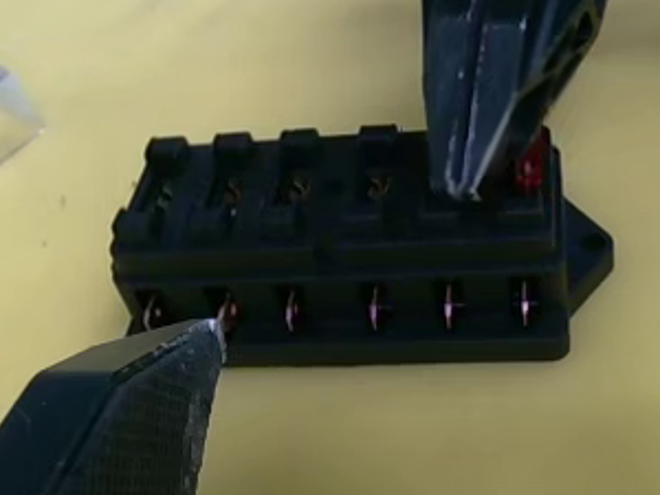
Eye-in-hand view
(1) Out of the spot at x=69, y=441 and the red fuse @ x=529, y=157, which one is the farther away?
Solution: The red fuse @ x=529, y=157.
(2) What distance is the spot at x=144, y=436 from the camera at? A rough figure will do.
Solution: 3 inches.
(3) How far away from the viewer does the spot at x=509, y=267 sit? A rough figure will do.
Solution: 6 inches.
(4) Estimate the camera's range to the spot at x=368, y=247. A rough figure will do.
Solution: 6 inches.
